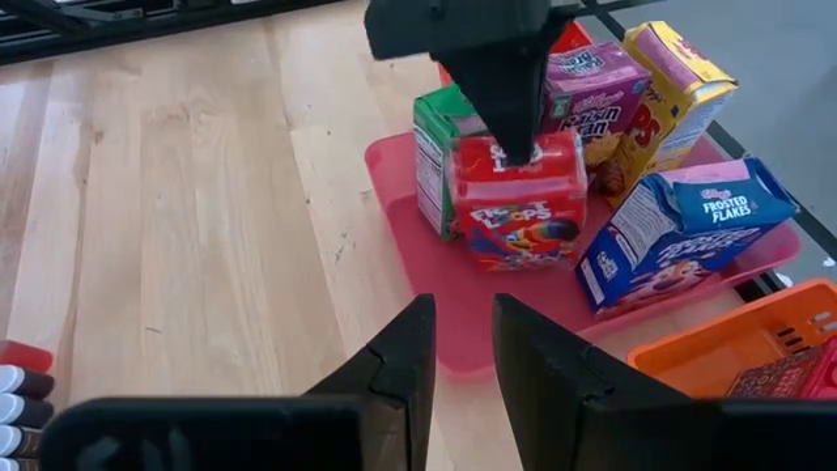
What advance is still needed to bring the fingertips level with the pink tray at (461, 309), in inches? Just the number. 7.3
how far do the fingers have to go forward to get to the orange tray at (731, 352)
I need it in inches. Just the number. 6.0
Is the blue box at (679, 236) at a distance of less than 8.2 in from the tips of the gripper fingers? (yes/no) yes
How much further along its pointing direction must the tool tip go to reach the level of the red cereal box at (518, 198), in inches? Just the number. 4.8
teleop check: sideways distance from claw to the red cereal box at (518, 198), in inches? 1.6 to the right
Lining up with the green box at (433, 155) — what's the left/right and up/down move for the gripper, in inches? 0.1 to the left, 0.3 up
Tell me the distance from the viewpoint to the green box at (433, 155). I need it in inches. Just the number. 10.8
Where is the orange tray at (731, 352) vertically relative to where my hand is pointing, in the wrist camera image, in inches? 4.9 down
